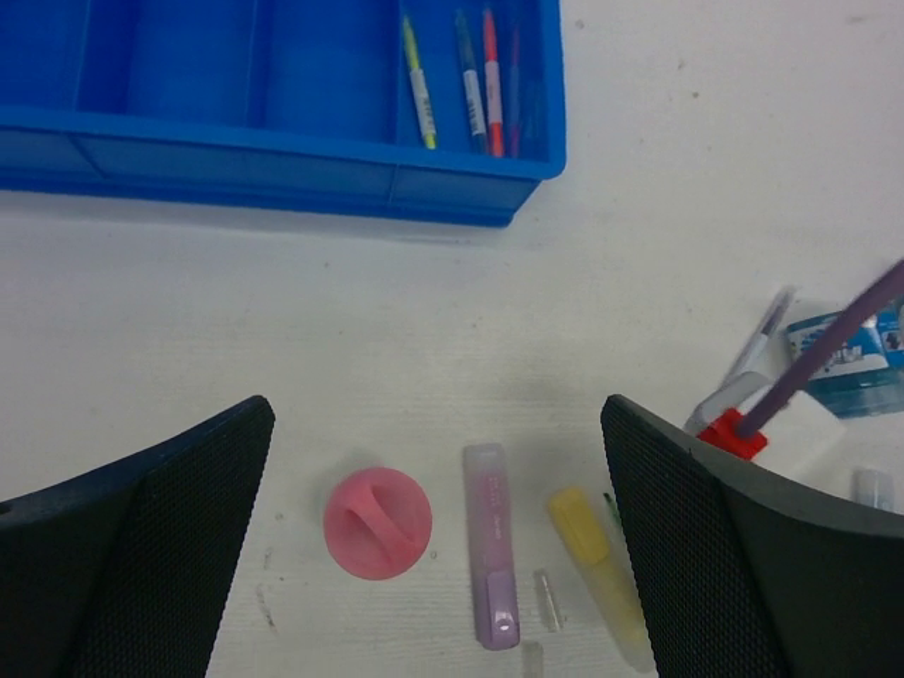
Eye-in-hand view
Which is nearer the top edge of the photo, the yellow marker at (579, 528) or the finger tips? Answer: the finger tips
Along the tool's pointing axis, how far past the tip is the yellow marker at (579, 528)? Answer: 5.7 centimetres
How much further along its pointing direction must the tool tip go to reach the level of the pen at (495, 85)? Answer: 30.7 centimetres
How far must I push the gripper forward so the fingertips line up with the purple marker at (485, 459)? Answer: 9.0 centimetres
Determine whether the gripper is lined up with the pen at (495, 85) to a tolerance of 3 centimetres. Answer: no
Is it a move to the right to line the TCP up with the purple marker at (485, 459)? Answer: yes
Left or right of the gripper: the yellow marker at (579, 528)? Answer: right
